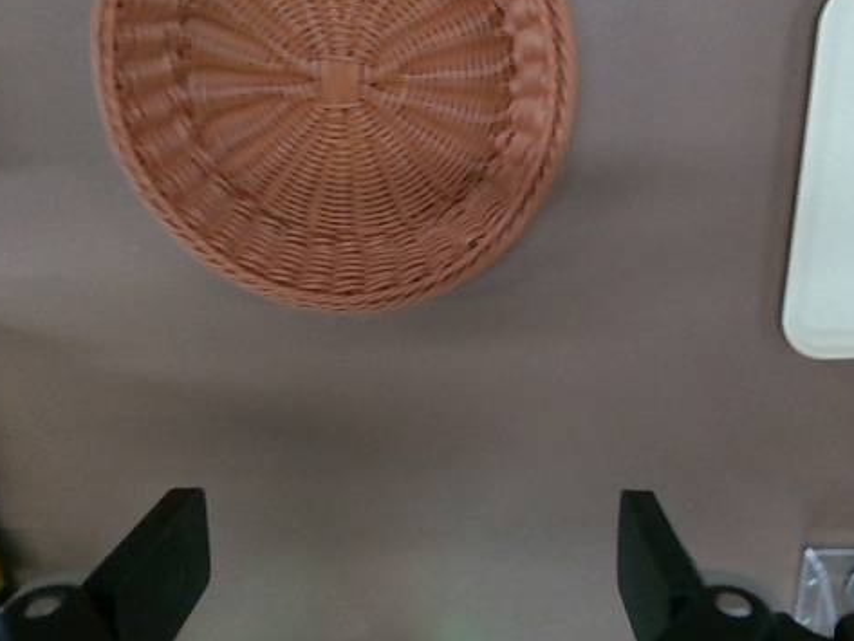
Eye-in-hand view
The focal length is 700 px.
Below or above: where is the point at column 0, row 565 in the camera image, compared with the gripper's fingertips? below
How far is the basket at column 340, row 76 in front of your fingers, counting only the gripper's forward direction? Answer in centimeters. 32.5
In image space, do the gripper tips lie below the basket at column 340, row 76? yes
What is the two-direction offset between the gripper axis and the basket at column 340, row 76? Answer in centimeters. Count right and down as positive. (-7.2, -13.3)
